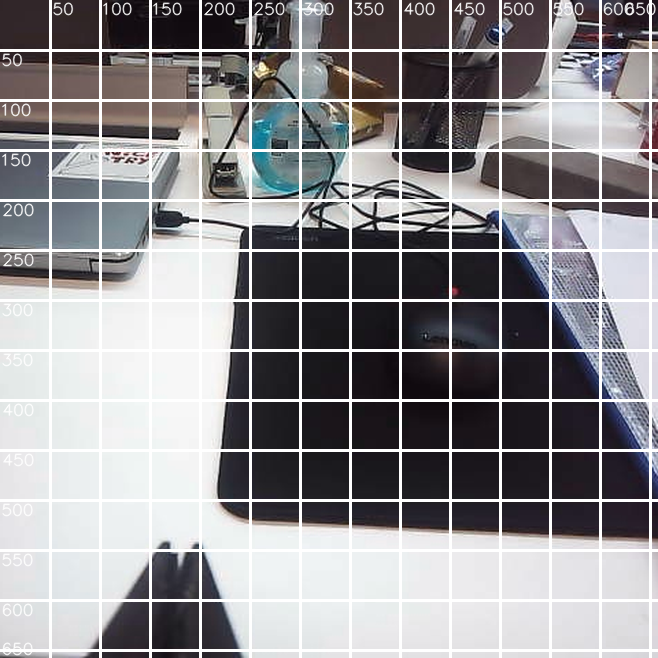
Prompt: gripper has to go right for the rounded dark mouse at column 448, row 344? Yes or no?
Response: Yes

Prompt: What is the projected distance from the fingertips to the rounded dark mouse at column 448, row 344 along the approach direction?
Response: 0.209 meters

